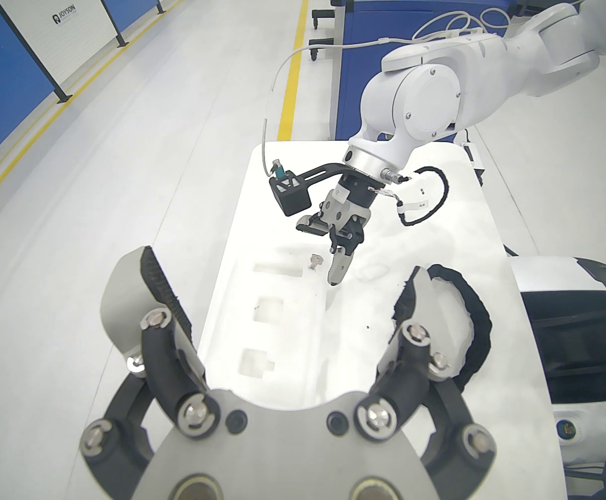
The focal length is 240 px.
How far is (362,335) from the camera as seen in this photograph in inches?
16.63

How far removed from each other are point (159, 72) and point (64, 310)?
8.781 feet

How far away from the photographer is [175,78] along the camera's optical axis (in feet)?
7.666

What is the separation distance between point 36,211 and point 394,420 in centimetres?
240.4

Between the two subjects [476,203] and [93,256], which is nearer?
[476,203]

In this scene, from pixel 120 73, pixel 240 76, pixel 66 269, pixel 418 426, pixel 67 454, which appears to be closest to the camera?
pixel 418 426

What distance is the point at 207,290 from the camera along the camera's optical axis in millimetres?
1118

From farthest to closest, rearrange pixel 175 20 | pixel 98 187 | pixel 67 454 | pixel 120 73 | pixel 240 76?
pixel 175 20, pixel 120 73, pixel 240 76, pixel 98 187, pixel 67 454

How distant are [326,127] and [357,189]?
5.415ft

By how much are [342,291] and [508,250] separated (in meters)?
1.175

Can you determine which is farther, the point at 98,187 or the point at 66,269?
the point at 98,187

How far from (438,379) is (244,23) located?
172.27 inches

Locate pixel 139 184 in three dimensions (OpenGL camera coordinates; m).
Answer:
(-1.113, 0.451, -1.538)

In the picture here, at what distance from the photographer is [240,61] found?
7.972 ft

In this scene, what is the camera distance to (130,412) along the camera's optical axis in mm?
66

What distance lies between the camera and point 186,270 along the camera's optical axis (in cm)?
118.0

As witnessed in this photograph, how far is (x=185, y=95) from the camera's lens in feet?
6.991

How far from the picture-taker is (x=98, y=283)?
1159mm

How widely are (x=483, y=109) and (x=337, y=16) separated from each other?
114.0 centimetres

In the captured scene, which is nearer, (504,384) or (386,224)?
(504,384)

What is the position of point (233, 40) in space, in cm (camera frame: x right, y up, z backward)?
(-82.8, 254.2, -275.6)

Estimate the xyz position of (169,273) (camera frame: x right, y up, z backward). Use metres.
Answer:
(-0.686, -0.121, -1.173)

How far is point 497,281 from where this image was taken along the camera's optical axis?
1.535 ft
